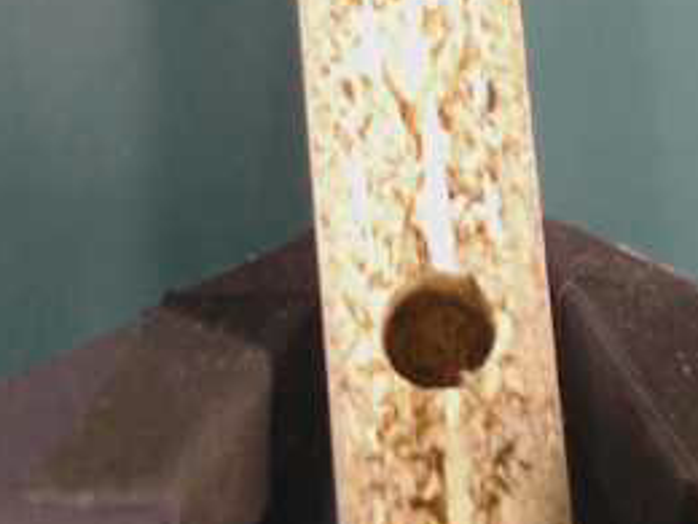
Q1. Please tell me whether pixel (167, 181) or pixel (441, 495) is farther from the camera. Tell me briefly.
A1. Pixel (167, 181), it's more distant.

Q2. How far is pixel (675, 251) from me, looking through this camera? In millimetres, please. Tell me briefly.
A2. Looks like 152 mm.

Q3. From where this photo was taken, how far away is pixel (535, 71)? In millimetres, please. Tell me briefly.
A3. Around 154 mm.

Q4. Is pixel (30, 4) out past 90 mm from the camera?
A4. yes

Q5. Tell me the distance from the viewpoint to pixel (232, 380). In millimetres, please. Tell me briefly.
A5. 102 mm from the camera.

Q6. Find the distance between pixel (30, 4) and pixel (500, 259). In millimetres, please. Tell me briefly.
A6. Looks like 59 mm.

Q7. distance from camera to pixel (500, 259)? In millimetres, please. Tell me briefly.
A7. 122 mm from the camera.

